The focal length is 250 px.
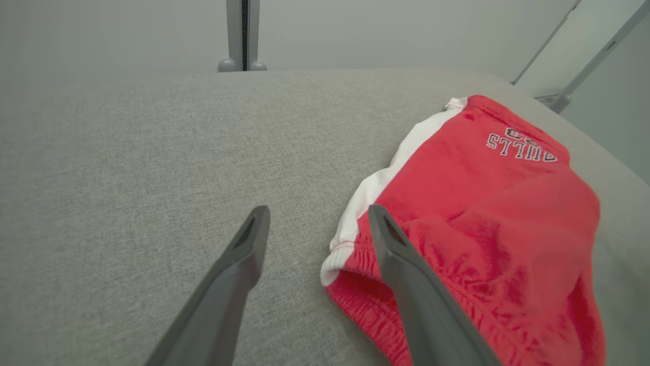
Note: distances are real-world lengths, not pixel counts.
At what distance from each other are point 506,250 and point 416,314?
8.6cm

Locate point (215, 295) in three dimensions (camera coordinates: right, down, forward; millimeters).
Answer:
(-29, 26, 66)

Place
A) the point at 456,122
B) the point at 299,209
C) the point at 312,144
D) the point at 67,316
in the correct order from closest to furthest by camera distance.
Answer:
the point at 67,316, the point at 299,209, the point at 312,144, the point at 456,122

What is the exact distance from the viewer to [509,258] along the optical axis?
4.69 inches

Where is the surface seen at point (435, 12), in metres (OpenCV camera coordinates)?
(0.296, -0.496, 0.655)

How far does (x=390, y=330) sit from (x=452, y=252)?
0.05 metres

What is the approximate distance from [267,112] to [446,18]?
729 millimetres

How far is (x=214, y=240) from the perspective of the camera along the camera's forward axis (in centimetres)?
14.5

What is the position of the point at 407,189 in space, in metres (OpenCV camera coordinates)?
(0.059, -0.004, 0.180)

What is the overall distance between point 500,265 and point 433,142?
124mm

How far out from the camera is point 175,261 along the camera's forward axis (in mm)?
133

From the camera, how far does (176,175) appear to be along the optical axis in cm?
16.9

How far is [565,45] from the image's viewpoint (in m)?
0.80

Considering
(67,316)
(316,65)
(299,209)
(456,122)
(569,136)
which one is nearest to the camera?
(67,316)

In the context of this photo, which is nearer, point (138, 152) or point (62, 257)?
point (62, 257)

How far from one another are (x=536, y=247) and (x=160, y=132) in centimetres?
26.3

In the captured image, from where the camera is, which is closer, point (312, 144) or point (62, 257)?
point (62, 257)

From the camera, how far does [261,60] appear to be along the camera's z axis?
22.58 inches

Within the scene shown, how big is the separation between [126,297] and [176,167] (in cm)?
8.9

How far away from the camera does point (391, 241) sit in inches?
3.31

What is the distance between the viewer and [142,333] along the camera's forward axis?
0.11 m

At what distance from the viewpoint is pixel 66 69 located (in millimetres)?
426

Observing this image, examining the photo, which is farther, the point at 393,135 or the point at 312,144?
the point at 393,135
